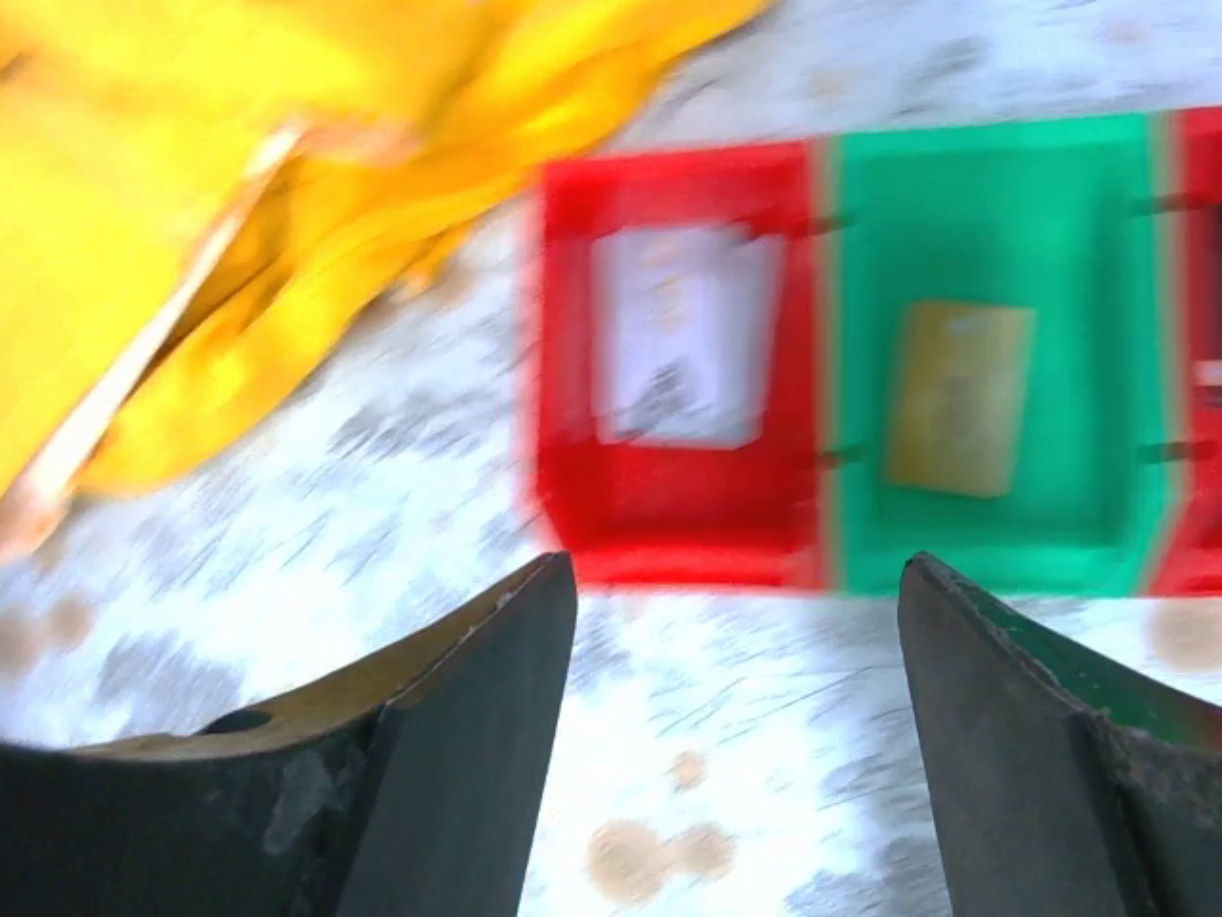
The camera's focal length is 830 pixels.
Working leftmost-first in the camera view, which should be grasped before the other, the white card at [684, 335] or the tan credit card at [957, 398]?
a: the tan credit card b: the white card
b
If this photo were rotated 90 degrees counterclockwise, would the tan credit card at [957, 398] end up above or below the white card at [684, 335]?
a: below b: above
b
